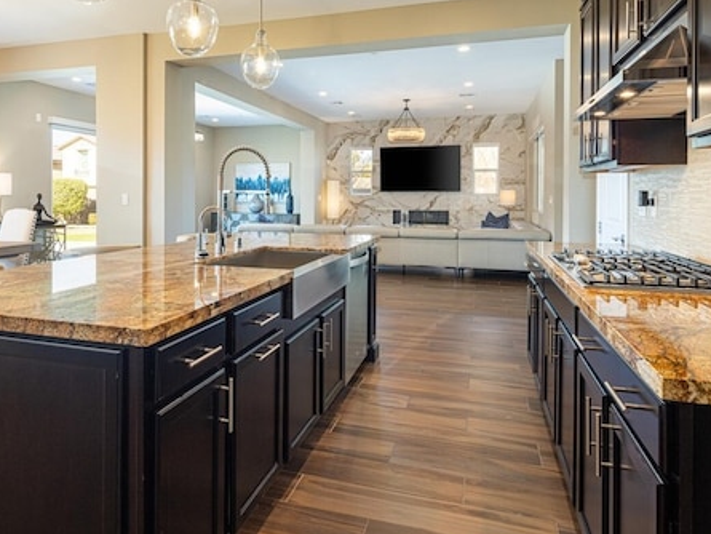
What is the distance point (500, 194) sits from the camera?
40.2ft

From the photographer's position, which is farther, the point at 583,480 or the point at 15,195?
the point at 15,195

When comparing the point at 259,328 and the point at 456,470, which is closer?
the point at 259,328

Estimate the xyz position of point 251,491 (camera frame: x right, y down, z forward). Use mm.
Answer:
(-375, 804, 1963)

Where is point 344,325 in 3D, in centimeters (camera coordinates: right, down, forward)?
(-7, 34, 321)

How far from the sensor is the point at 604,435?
1.47 metres

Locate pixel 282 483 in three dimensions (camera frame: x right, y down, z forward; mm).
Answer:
(-315, 917, 2329)

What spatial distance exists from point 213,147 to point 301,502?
13024 millimetres

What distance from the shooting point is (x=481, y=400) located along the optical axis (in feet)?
11.2

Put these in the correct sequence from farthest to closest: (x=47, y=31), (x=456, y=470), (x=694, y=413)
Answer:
(x=47, y=31)
(x=456, y=470)
(x=694, y=413)

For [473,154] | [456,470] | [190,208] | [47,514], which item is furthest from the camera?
[473,154]

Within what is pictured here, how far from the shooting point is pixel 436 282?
27.1 ft

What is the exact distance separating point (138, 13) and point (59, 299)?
16.6 feet

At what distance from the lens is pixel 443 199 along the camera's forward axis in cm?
1296

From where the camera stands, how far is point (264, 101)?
9.66 meters

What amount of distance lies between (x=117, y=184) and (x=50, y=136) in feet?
11.3

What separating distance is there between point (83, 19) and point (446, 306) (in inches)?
199

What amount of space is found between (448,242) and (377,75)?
2.81 m

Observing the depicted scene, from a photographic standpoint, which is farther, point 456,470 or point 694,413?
point 456,470

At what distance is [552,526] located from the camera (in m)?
2.09

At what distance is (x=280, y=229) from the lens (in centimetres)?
832

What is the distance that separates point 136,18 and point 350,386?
4631mm

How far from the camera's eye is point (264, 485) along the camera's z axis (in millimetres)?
2074
